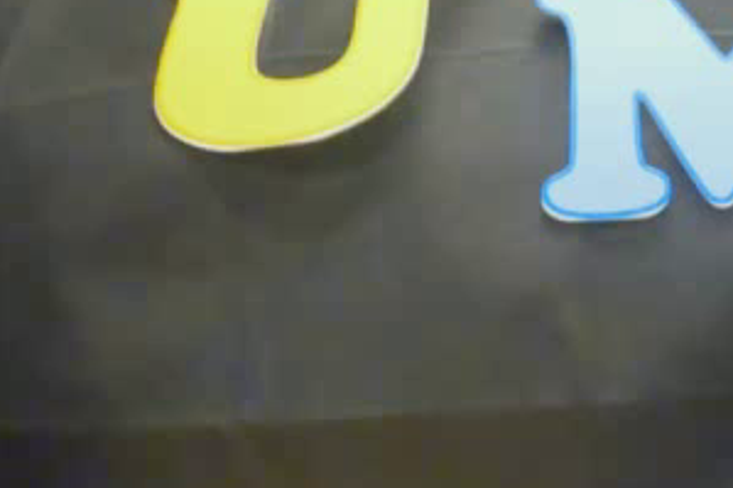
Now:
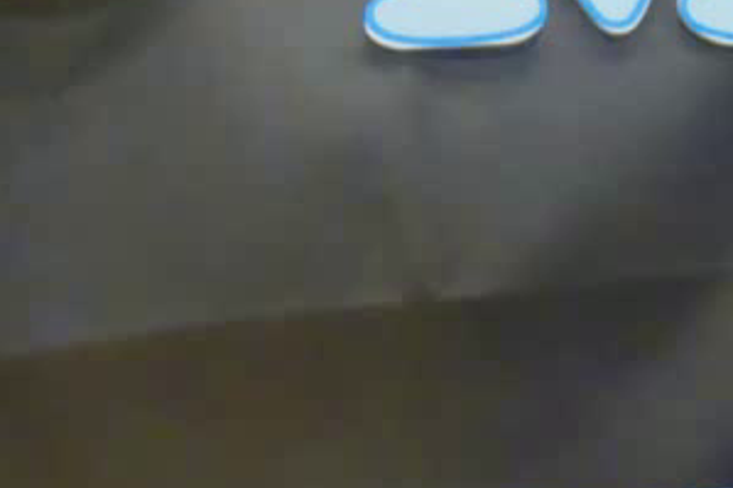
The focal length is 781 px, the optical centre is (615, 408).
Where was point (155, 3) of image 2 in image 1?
[385, 170]
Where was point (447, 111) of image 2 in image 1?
[602, 266]
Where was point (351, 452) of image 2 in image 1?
out of view
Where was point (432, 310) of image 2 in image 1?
[591, 410]
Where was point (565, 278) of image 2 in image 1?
[686, 390]
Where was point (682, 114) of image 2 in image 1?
out of view
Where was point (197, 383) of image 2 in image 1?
[419, 453]
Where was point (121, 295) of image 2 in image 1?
[366, 388]
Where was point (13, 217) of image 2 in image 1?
[282, 325]
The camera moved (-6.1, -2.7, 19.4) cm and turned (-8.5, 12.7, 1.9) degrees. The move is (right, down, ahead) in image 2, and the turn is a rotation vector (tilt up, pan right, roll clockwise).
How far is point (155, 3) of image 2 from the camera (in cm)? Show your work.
Match in image 1: (385, 170)
Lens distortion: too large to triangulate
Estimated depth: about 40.7 cm
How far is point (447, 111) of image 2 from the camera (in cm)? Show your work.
Match in image 1: (602, 266)
Lens distortion: too large to triangulate
Estimated depth: about 47.5 cm
